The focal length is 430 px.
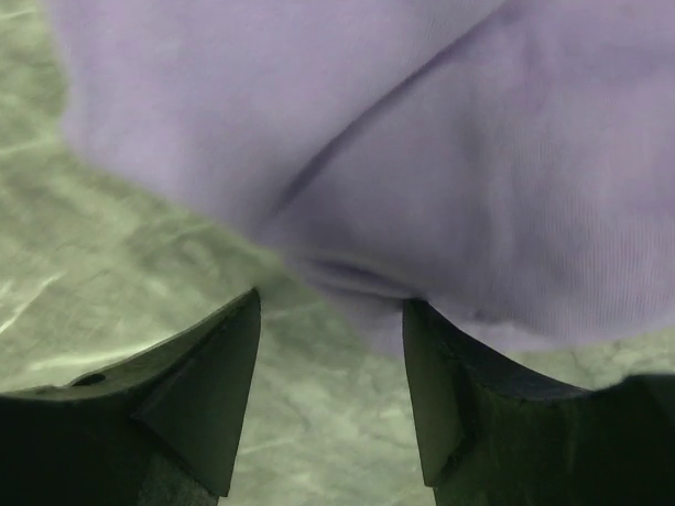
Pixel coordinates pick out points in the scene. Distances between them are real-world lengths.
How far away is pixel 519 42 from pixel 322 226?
0.225 ft

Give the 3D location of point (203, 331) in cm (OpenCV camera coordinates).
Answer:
(-3.3, 1.9, 10.7)

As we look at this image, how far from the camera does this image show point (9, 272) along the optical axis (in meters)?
0.139

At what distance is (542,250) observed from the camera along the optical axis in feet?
0.403

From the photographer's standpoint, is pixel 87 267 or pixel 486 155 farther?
pixel 87 267

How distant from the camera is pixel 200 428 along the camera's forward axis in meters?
0.093

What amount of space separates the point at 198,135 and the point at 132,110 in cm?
1.5

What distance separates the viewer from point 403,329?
0.147m

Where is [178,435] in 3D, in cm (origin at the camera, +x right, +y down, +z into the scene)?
(-2.9, 3.4, 8.1)

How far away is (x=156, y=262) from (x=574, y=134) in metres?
0.129

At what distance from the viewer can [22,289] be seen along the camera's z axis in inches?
5.61

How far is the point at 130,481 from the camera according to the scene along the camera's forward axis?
0.218ft

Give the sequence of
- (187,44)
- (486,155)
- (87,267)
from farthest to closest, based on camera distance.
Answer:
1. (87,267)
2. (486,155)
3. (187,44)

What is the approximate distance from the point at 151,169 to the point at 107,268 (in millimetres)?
51

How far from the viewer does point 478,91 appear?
0.109 m

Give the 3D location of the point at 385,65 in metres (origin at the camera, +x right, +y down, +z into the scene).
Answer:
(0.011, -0.044, 0.101)

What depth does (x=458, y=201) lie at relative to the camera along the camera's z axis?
0.120 m

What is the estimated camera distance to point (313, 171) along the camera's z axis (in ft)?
0.381

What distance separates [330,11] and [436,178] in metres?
0.050

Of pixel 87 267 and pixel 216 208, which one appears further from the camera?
pixel 87 267

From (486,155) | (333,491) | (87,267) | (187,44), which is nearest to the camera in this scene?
(187,44)

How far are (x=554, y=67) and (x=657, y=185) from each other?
0.149 ft

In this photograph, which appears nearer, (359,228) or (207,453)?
(207,453)
